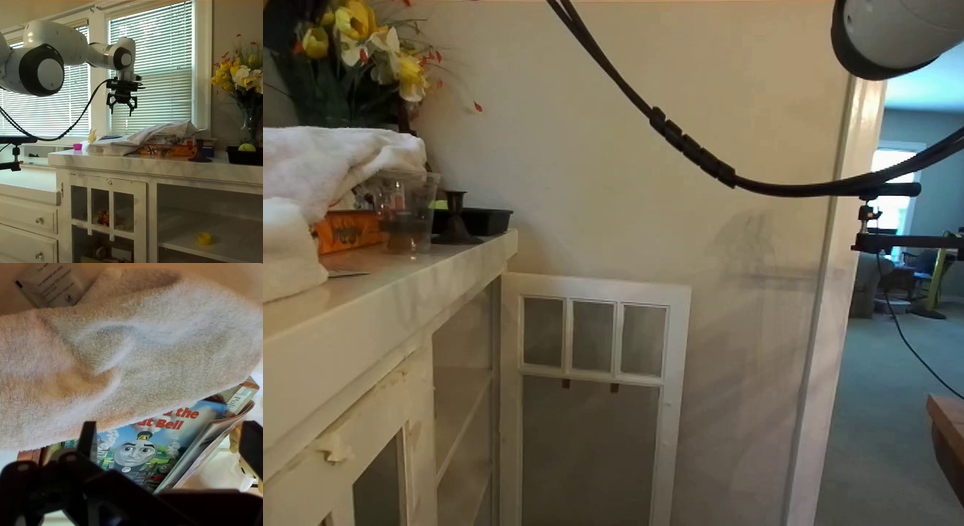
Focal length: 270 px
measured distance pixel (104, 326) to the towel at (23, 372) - 0.081 metres
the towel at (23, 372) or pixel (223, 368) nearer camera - The towel at (23, 372)
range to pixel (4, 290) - 0.274 metres
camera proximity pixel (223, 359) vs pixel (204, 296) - Pixel (204, 296)
